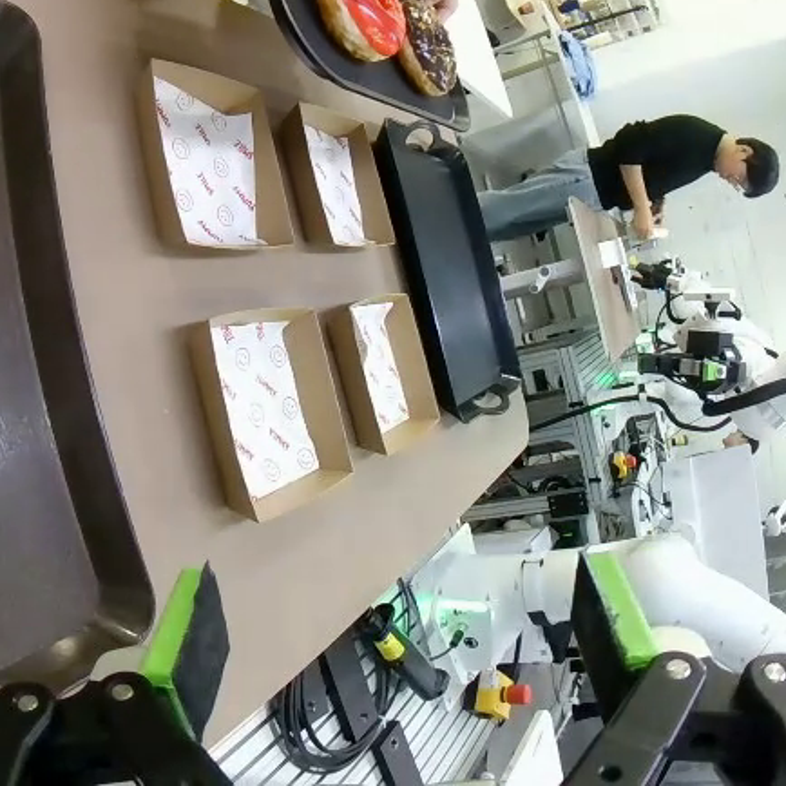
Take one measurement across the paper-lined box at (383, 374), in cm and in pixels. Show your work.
Physical size ≈ 15.3 cm
Edge pixels: (364, 299), (403, 448)
Size in the image = √((403 - 364)² + (448 - 299)²) = 154 px
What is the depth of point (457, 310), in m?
0.873
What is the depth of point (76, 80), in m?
0.386
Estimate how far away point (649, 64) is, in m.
3.685
